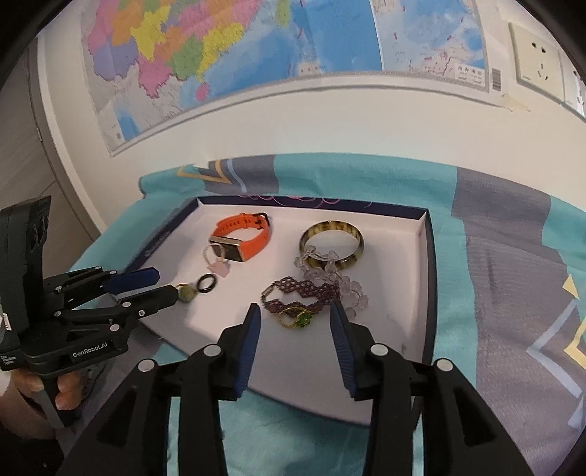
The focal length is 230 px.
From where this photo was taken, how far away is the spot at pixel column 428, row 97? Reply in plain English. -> Looking through the camera, the spot at pixel column 428, row 97 is about 17.8 centimeters away.
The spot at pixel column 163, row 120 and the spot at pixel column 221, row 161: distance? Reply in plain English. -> Taking depth into account, the spot at pixel column 163, row 120 and the spot at pixel column 221, row 161 are 18.5 centimeters apart.
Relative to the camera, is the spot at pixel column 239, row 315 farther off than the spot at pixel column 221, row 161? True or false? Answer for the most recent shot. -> False.
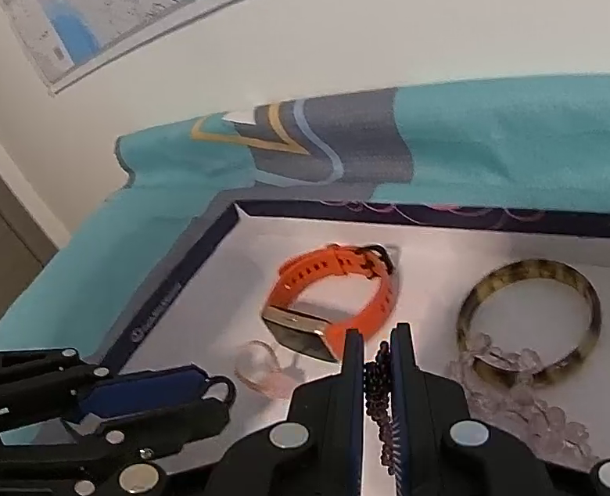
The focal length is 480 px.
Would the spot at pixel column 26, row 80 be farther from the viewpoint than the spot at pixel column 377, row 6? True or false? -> True.
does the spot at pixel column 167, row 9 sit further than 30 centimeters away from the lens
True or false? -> True.
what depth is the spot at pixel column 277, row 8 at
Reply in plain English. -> In camera coordinates, the spot at pixel column 277, row 8 has a depth of 31.8 centimeters.
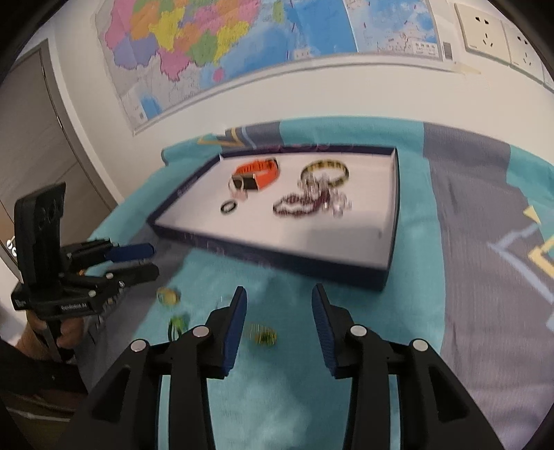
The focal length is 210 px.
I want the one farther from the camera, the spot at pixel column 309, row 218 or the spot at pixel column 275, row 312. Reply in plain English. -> Comparing the spot at pixel column 275, row 312 and the spot at pixel column 309, row 218, the more distant object is the spot at pixel column 309, row 218.
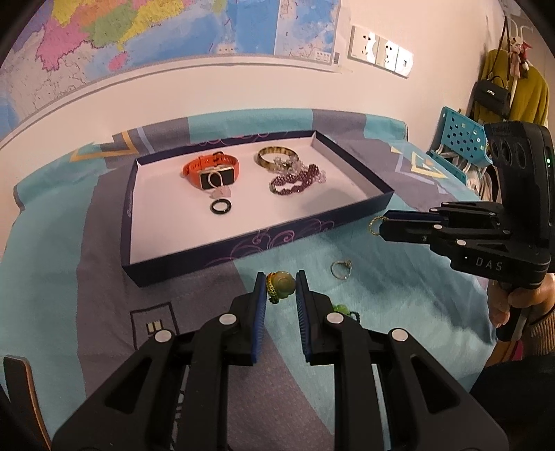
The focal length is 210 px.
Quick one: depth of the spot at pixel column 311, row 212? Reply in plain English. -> The picture puts the spot at pixel column 311, row 212 at a depth of 23.7 centimeters.
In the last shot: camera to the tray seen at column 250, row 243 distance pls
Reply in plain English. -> From the lens, the tray seen at column 250, row 243 is about 17.4 centimeters away.
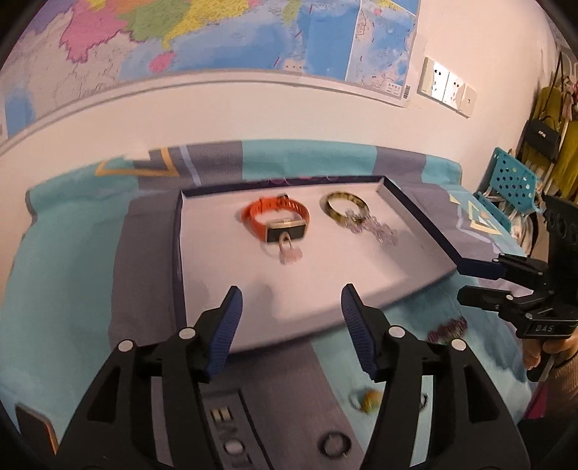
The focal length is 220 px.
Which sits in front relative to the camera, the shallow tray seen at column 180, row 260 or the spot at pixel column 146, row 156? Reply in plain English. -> In the comparison between the shallow tray seen at column 180, row 260 and the spot at pixel column 146, row 156, the closer to the camera is the shallow tray seen at column 180, row 260.
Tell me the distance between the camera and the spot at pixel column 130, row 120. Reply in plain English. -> The camera depth at the spot at pixel column 130, row 120 is 22.6 centimeters.
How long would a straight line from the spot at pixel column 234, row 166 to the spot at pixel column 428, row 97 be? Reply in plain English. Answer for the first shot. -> The distance separating the spot at pixel column 234, row 166 and the spot at pixel column 428, row 97 is roughly 30.5 centimeters.
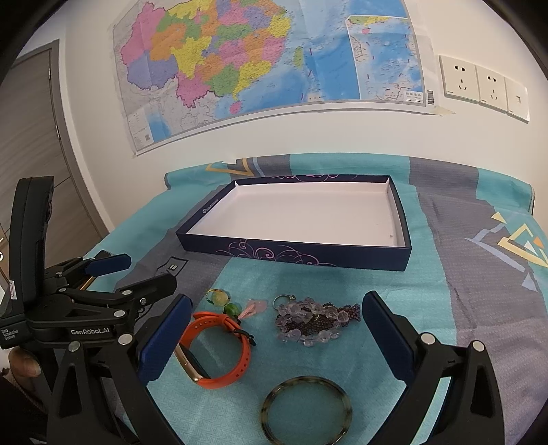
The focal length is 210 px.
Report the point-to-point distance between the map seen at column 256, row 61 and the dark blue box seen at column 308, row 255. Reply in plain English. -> Measured point to point, the map seen at column 256, row 61 and the dark blue box seen at column 308, row 255 are 41.6 centimeters apart.
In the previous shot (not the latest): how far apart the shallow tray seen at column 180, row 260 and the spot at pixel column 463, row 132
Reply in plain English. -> The direct distance between the shallow tray seen at column 180, row 260 and the spot at pixel column 463, row 132 works out to 71.8 centimeters.
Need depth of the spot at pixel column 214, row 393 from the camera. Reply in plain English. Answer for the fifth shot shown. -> Seen from the camera, the spot at pixel column 214, row 393 lies at a depth of 11.9 centimeters.
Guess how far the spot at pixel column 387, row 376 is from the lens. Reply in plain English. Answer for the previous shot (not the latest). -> Looking through the camera, the spot at pixel column 387, row 376 is about 6.0 centimeters away.
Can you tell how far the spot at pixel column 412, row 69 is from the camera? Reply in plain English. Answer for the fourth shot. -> The spot at pixel column 412, row 69 sits 41.7 centimeters from the camera.
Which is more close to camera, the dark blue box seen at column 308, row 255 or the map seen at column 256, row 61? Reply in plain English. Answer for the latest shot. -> Of the dark blue box seen at column 308, row 255 and the map seen at column 256, row 61, the one in front from the camera's view is the dark blue box.
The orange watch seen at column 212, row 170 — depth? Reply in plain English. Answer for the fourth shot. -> Seen from the camera, the orange watch seen at column 212, row 170 lies at a depth of 23.2 centimeters.
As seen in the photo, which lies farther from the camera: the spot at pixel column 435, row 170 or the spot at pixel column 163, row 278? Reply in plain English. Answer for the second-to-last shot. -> Looking at the spot at pixel column 435, row 170 and the spot at pixel column 163, row 278, the one further back is the spot at pixel column 435, row 170.
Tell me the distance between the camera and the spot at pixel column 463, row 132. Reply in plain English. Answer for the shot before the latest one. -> The spot at pixel column 463, row 132 lies at roughly 44.2 centimeters from the camera.
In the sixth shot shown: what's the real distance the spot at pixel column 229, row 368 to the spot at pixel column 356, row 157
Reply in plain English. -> The estimated distance from the spot at pixel column 356, row 157 to the spot at pixel column 229, row 368 is 40.7 centimeters.
